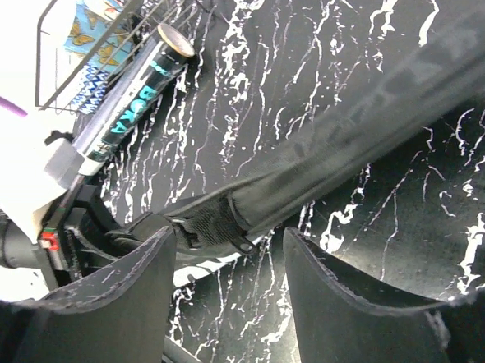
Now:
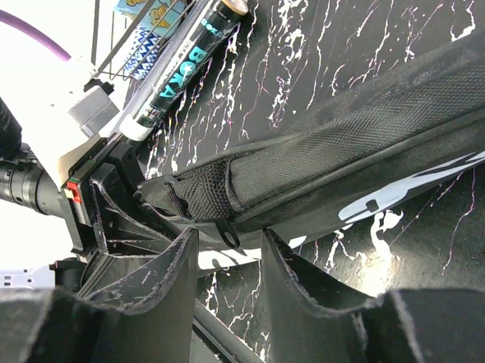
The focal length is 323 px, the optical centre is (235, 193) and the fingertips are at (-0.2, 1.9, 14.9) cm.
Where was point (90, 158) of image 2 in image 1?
[58, 205]
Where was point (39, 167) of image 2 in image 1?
[3, 223]
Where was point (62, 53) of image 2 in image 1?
[16, 110]
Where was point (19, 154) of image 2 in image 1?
out of view
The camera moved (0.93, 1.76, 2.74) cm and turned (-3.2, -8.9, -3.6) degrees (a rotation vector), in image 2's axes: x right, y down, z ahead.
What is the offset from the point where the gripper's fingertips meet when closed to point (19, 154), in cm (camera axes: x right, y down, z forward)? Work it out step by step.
In image 1: out of view, so can't triangulate
Estimated depth ≈ 26.8 cm
Right of the camera ≈ -18.2 cm
Down from the camera ≈ -3.2 cm
From the fingertips = (right, down, depth) - fingertips = (-18.2, -3.2, 26.8) - (-0.2, 1.9, 14.9) = (-18.0, -5.1, 11.9) cm
Is that point where the fingertips would close? no
